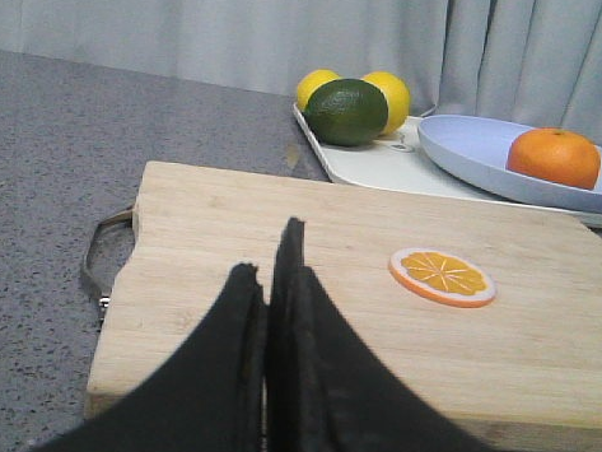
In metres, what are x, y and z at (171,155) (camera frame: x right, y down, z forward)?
(-0.104, -0.056, 0.495)

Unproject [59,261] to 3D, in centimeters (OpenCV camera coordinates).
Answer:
(-12.3, 1.8, 31.8)

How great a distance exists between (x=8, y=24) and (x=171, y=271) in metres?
0.54

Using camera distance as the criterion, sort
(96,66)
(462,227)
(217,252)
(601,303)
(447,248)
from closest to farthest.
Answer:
(217,252) → (601,303) → (447,248) → (462,227) → (96,66)

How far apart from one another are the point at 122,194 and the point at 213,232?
94 mm

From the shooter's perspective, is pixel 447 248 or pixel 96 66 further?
pixel 96 66

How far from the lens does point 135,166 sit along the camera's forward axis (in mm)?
460

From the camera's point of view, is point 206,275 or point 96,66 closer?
point 206,275

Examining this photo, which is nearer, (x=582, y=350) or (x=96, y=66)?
(x=582, y=350)

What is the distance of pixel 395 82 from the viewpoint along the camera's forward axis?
644 millimetres

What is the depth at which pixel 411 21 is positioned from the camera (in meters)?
0.76

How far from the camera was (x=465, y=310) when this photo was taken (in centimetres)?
32.8

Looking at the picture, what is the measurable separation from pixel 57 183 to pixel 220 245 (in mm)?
138

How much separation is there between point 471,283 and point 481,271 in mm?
20

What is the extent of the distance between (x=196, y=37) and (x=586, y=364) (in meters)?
0.58

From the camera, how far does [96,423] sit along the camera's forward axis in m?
0.07

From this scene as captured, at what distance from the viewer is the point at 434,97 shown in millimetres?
804

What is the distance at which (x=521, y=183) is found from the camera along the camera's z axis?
0.51m

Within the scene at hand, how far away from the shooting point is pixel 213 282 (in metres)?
0.30

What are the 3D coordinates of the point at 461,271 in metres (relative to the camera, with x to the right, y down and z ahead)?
(0.090, 0.025, 0.359)

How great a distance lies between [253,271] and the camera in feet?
0.38

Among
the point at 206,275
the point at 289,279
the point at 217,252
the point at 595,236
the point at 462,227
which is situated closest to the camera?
the point at 289,279

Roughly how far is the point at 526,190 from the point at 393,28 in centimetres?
33.6
